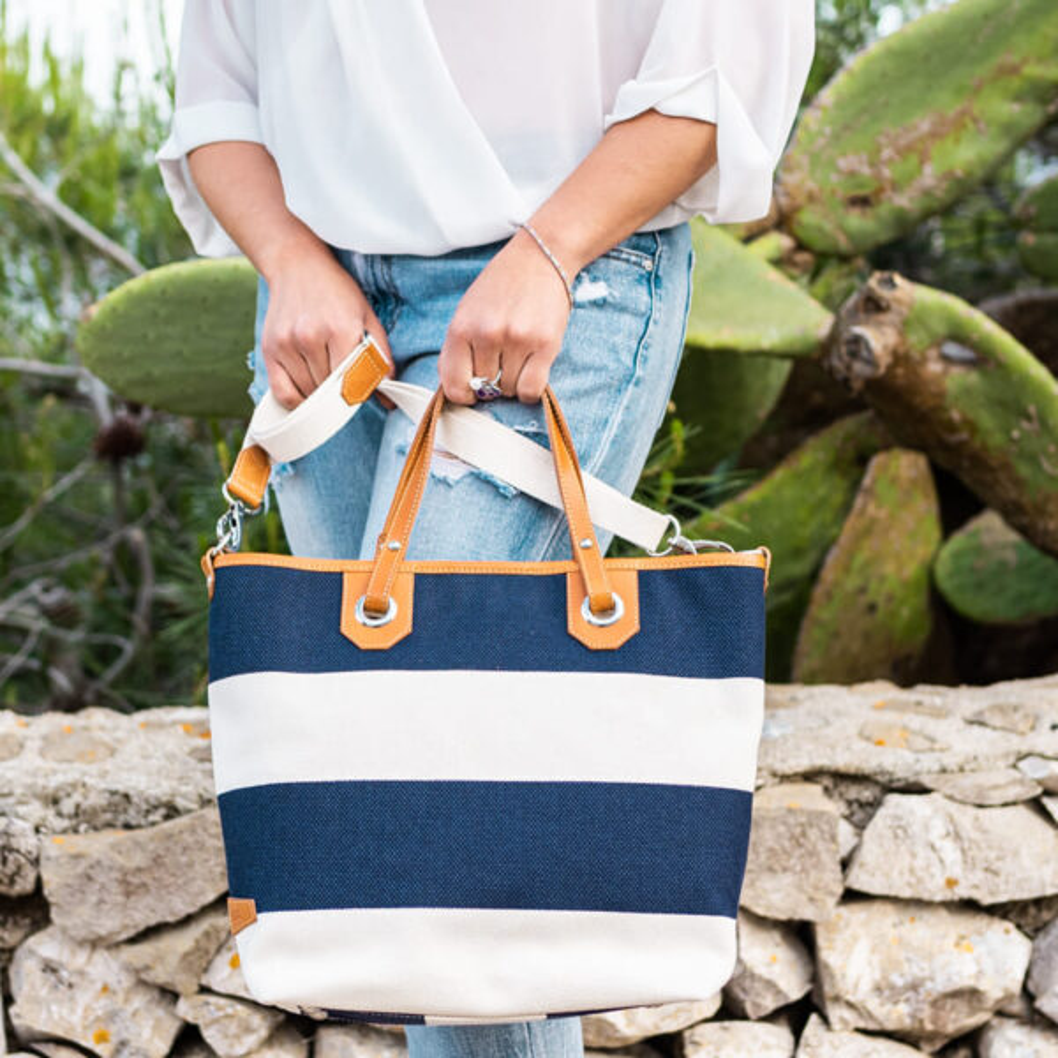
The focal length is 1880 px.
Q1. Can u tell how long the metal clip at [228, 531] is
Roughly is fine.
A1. 7 centimeters

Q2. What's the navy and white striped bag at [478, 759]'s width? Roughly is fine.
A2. 39 centimeters

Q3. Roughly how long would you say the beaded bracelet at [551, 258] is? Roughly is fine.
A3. 6 centimeters

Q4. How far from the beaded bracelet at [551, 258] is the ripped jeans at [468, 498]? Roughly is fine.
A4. 17 centimeters

